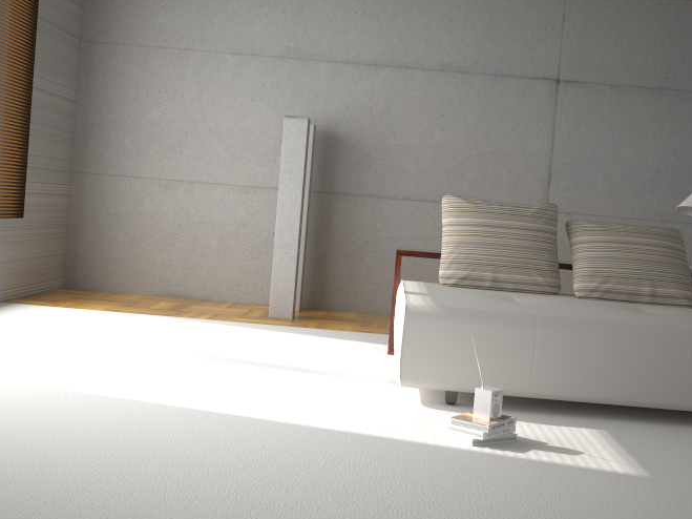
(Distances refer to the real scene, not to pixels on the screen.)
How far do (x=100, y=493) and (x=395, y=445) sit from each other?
132 centimetres

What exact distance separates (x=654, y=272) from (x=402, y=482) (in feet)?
10.2

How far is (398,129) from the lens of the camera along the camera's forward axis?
339 inches

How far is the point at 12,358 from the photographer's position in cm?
515

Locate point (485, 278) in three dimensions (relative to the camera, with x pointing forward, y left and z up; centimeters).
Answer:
(591, -89, -12)

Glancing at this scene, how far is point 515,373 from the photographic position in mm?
4680

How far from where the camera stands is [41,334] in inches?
238

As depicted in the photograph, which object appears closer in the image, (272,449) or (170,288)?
(272,449)

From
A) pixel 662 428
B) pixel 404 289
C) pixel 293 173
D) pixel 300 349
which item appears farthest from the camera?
pixel 293 173

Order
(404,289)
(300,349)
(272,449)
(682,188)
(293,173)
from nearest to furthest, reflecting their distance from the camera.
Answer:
(272,449)
(404,289)
(300,349)
(293,173)
(682,188)

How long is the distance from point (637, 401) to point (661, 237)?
174 cm

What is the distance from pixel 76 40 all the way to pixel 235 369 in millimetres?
4539

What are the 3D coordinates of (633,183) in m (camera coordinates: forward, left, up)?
(8.53, -2.68, 0.71)

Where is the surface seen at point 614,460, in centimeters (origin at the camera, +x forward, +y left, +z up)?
(390, -114, -85)

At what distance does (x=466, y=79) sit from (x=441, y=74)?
0.24 metres

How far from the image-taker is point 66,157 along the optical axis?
8.59m

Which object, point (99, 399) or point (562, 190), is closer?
point (99, 399)

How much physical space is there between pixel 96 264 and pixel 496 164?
3858 millimetres

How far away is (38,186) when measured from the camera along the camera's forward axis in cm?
798

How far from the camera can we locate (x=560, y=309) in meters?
4.98

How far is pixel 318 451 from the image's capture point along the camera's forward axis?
3.71m

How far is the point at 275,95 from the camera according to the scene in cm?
865

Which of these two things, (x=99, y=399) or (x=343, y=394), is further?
(x=343, y=394)
